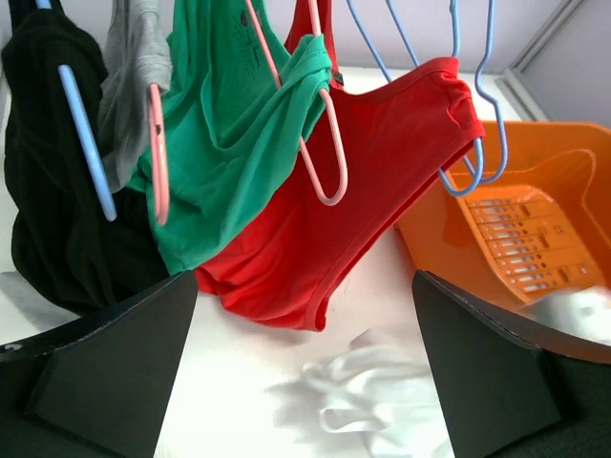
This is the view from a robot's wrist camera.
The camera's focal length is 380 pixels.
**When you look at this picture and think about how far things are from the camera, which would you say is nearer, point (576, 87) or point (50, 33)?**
Should be point (50, 33).

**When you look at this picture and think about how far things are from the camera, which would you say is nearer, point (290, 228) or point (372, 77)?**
Should be point (290, 228).

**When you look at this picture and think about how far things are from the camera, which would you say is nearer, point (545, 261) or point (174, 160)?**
Should be point (174, 160).

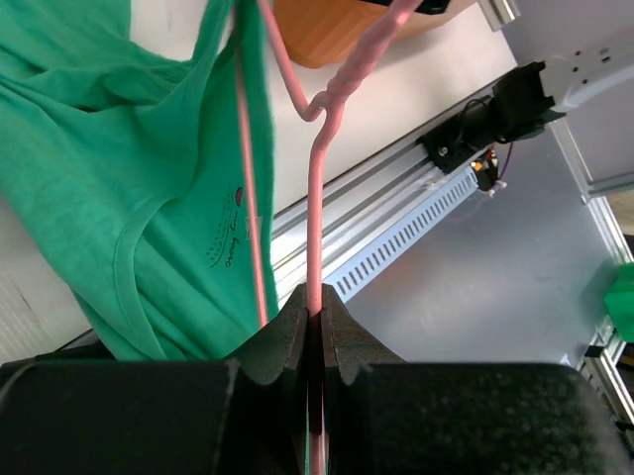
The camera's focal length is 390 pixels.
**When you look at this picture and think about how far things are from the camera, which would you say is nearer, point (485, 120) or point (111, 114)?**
Should be point (111, 114).

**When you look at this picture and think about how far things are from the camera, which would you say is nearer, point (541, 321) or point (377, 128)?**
Should be point (377, 128).

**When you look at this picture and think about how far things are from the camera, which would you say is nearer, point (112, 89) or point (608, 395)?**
Should be point (112, 89).

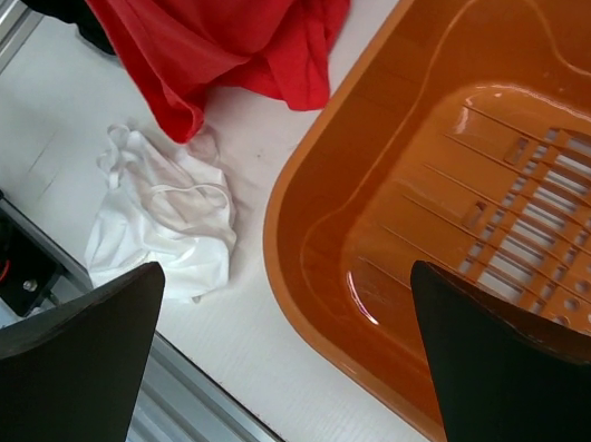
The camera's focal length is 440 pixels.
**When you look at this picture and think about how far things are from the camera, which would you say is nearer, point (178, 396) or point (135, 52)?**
Should be point (135, 52).

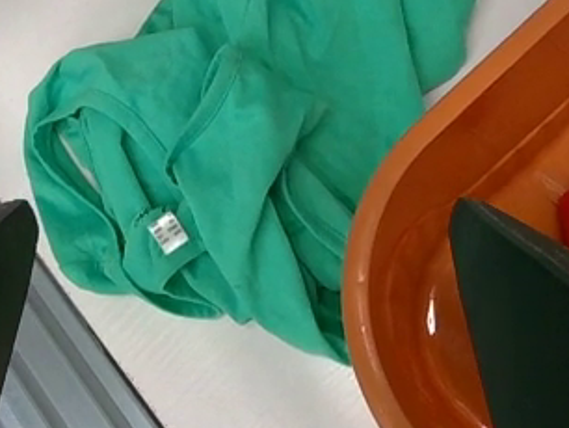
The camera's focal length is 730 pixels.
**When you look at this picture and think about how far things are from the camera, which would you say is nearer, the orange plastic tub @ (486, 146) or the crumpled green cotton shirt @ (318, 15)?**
Should be the orange plastic tub.

